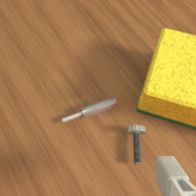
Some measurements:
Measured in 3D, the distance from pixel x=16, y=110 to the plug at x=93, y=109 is 7 cm.
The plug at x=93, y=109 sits 18 cm from the camera.
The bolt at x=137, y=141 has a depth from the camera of 17 cm.
